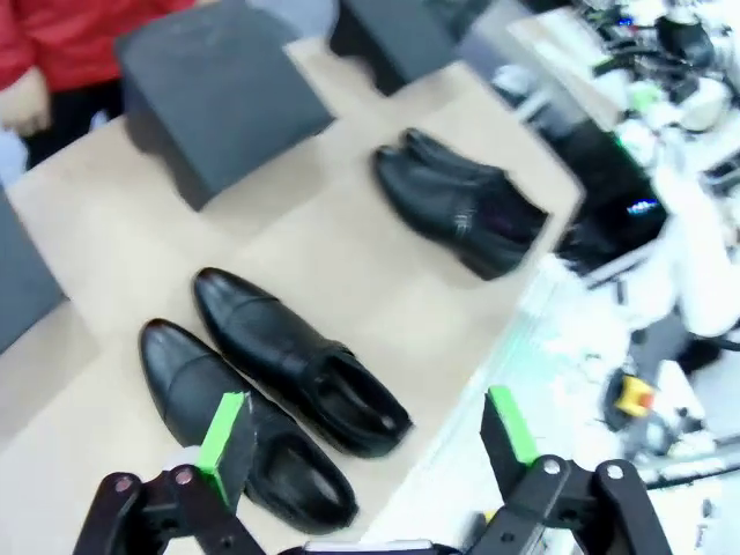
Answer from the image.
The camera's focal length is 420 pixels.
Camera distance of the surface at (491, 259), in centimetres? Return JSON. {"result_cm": 58}
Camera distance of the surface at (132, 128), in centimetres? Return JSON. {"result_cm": 45}
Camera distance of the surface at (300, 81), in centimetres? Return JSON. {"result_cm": 51}
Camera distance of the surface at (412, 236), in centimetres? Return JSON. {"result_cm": 60}
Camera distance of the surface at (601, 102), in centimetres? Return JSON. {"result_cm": 150}
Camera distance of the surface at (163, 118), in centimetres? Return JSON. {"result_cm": 40}
